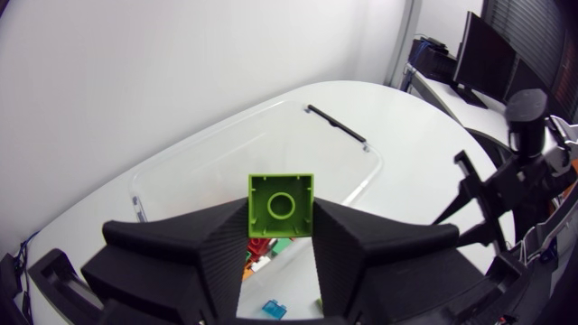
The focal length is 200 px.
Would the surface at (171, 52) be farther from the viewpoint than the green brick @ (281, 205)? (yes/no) yes
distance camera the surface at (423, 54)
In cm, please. 97.3 centimetres.
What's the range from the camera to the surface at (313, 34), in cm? The camera is 64.5 centimetres from the surface at (313, 34).
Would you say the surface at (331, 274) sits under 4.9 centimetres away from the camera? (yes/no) no
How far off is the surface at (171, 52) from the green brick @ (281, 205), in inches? Approximately 17.1 inches.
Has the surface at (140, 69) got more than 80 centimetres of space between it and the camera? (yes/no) no
